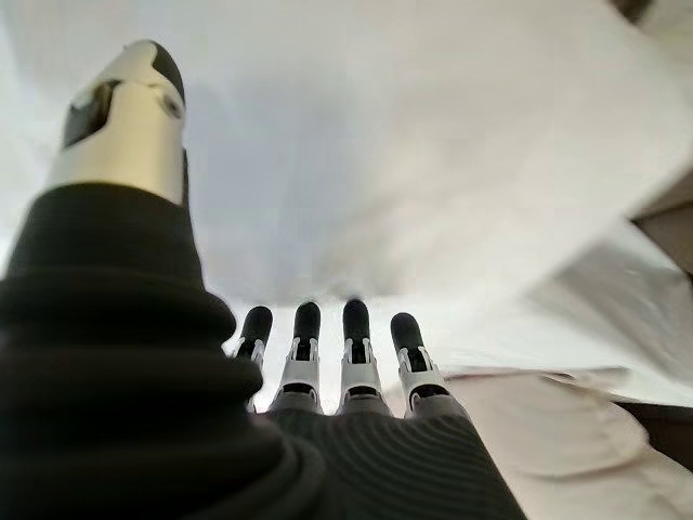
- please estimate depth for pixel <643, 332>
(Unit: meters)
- About 0.332 m.
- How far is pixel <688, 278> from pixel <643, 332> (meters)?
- About 0.095 m.
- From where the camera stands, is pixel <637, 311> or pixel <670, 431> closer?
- Pixel <637, 311>.
